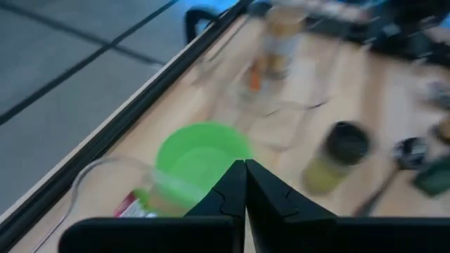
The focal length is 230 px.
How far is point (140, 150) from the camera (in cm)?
34.1
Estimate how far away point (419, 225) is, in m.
0.035
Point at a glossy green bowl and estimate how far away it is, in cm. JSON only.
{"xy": [202, 148], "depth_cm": 33.8}
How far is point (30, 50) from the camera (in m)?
1.998
